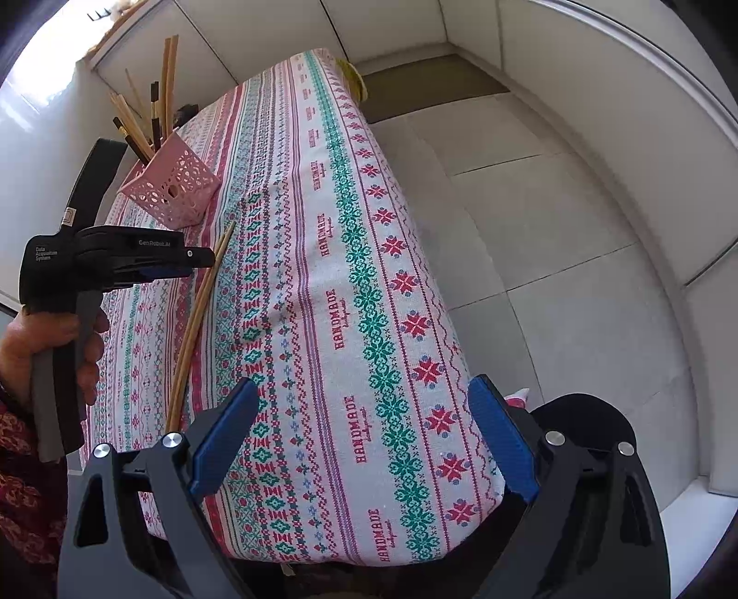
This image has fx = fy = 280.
Can you tell how far the cloth-covered table seen at (416, 461) is from the camera, in inches? I'd say 5.3 inches.
For this image, determine the depth of the pink basket seen at (173, 193). (in inches) It's about 9.5 inches away.
What's the z-distance of the chopsticks seen at (199, 313) from the camera, in inches? 8.7 inches from the camera.
Depth to the tiled floor seen at (554, 277), please. (in inches) Approximately 17.0 inches.
If you measured from the camera, how much farther would the point at (549, 257) be than the point at (152, 165), in inches? It's 9.7 inches farther away.
If you measured from the camera, would the point at (331, 109) or the point at (330, 171) be closer? That would be the point at (330, 171).
Give me the depth of the point at (194, 282). (in inches) The depth is 9.6 inches.
dist the cloth-covered table seen at (416, 461) to the chopsticks seen at (199, 313), in inches? Roughly 8.2 inches in a straight line.
